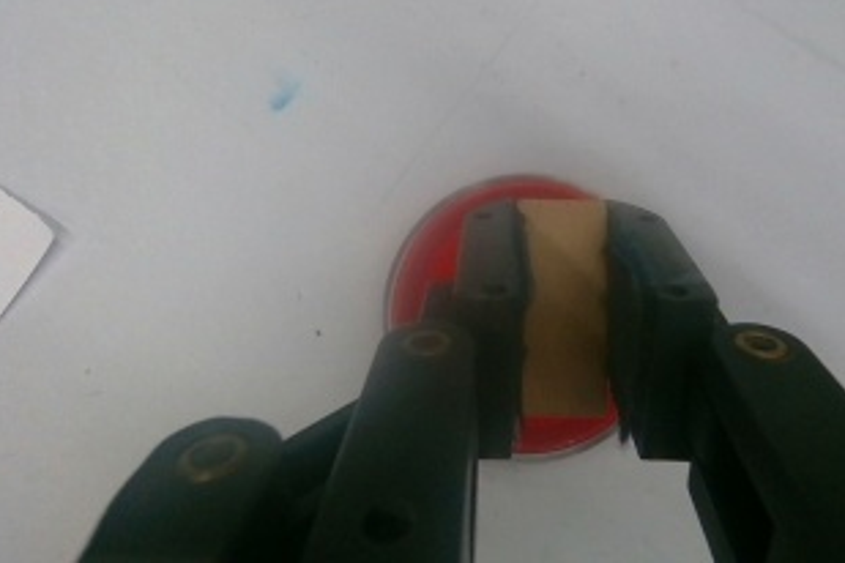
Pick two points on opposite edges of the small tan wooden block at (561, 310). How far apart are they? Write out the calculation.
Real size ~ 3.6 cm
Endpoints: (561, 200), (561, 414)
Apparent size = 414 - 200 = 214 px
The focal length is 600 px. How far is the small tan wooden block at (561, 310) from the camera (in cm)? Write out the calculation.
Distance from the camera = focal length * real size / apparent size = 600 * 3.6 / 214 = 10.1 cm
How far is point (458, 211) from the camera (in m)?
0.17
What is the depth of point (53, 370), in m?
0.17
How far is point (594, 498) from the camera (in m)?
0.17
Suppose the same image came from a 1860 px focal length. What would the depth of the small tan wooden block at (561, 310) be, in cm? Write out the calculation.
Distance from the camera = focal length * real size / apparent size = 1860 * 3.6 / 214 = 31.3 cm
